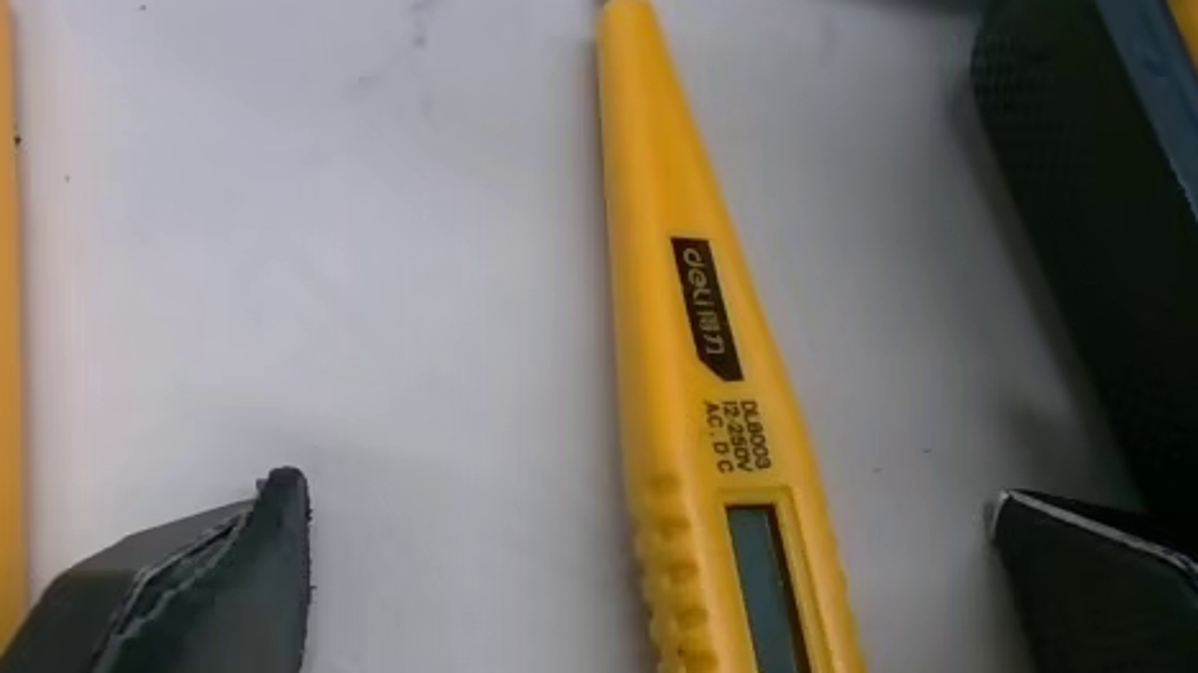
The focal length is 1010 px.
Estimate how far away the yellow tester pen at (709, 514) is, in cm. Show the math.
True size ≈ 1.7 cm
Opposite edges: (636, 531), (819, 491)
Size in the image = √((819 - 636)² + (531 - 491)²) = 187 px
Depth = focal length · true size / size in the image = 1010 · 1.7 / 187 = 9.2 cm
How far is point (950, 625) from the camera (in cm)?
10.2
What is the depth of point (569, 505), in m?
0.103
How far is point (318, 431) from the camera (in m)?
0.105
